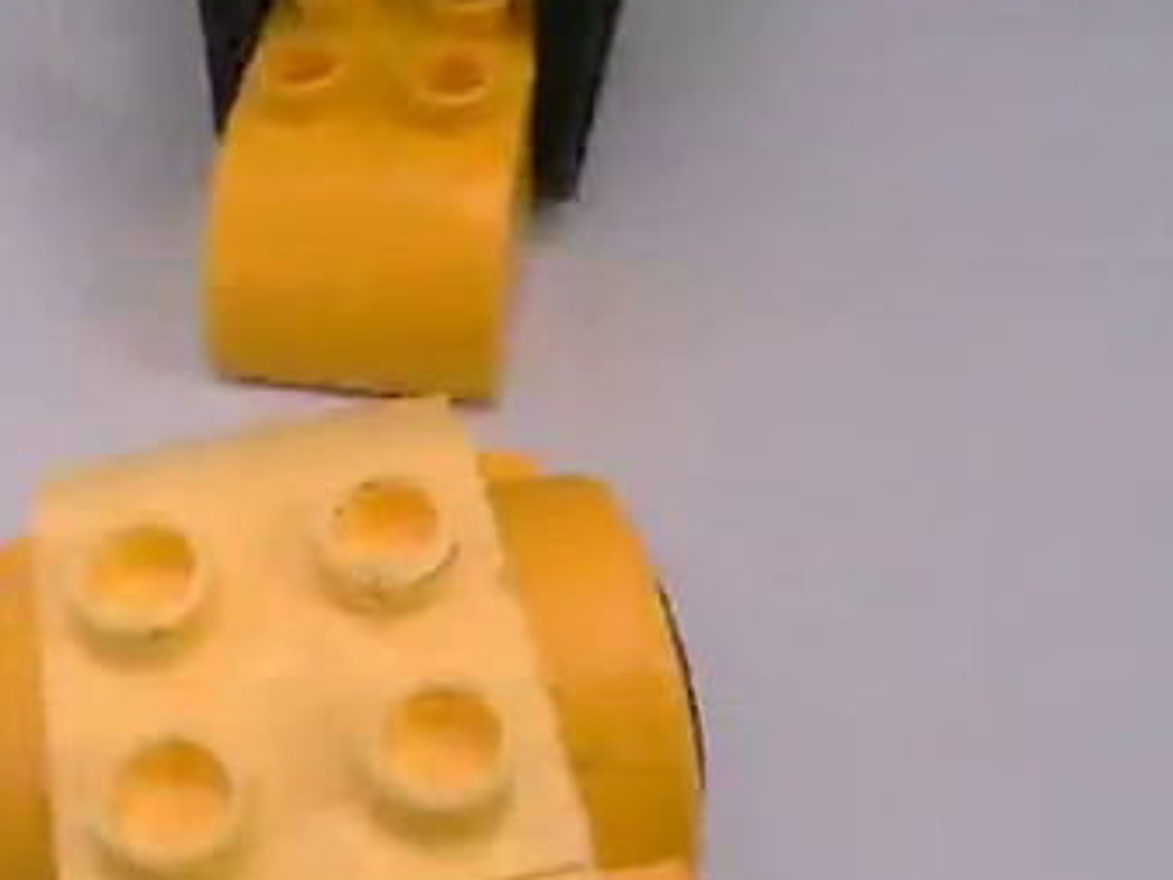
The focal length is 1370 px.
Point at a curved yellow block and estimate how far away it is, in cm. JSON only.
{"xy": [584, 574], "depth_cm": 10.2}
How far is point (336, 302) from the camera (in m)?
0.147
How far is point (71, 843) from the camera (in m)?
0.083
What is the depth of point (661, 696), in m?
0.100
